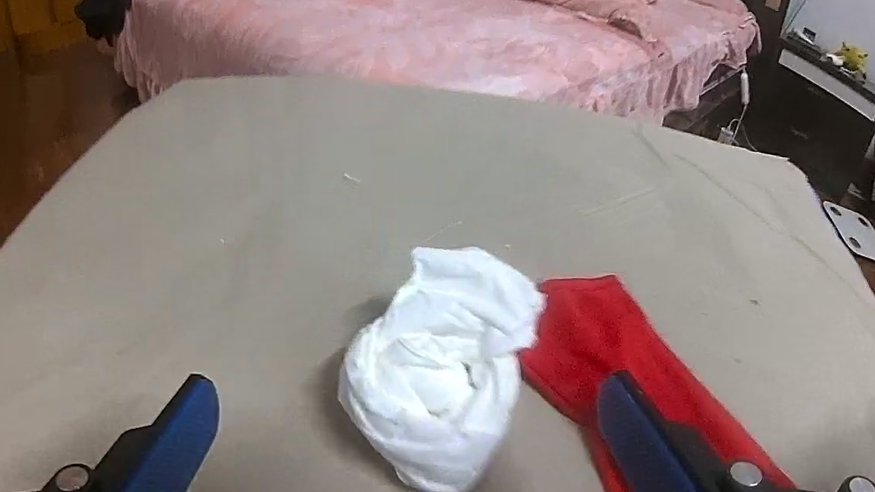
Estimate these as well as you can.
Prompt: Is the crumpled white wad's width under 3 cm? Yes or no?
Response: no

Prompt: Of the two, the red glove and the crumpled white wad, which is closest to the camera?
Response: crumpled white wad

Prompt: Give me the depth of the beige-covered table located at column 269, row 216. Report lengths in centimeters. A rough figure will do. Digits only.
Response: 24

